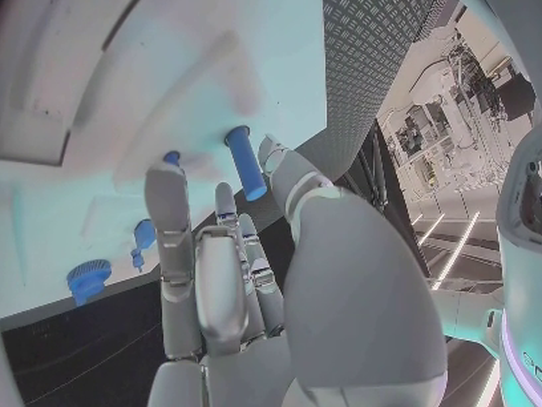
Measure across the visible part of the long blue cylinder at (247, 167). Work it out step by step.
Real size ≈ 4.5 cm
Endpoints: (235, 129), (257, 197)
Size in the image = √((257 - 235)² + (197 - 129)²) = 71 px
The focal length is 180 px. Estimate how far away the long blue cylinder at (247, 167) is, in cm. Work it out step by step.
Distance from the camera = focal length · real size / size in the image = 180 · 4.5 / 71 = 11.4 cm
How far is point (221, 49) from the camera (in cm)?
6.7
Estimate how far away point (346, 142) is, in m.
0.313
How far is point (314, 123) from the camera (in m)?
0.194
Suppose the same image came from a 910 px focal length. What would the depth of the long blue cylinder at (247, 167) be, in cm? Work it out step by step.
Distance from the camera = focal length · real size / size in the image = 910 · 4.5 / 71 = 57.7 cm
